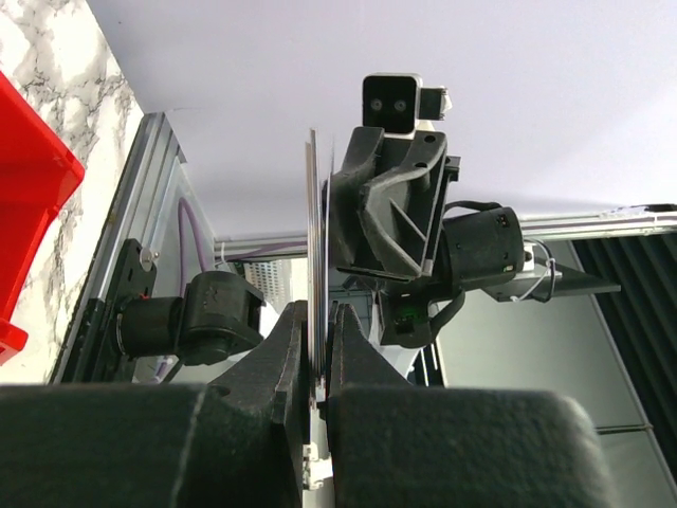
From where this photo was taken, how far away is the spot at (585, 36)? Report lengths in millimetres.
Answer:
522 mm
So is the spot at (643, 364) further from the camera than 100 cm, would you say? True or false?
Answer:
True
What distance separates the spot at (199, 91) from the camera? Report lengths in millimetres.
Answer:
551 mm
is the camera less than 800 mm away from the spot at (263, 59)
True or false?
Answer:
True
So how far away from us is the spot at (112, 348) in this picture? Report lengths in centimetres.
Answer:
41.3 cm
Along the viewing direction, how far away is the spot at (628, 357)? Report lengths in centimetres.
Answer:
259.9 cm
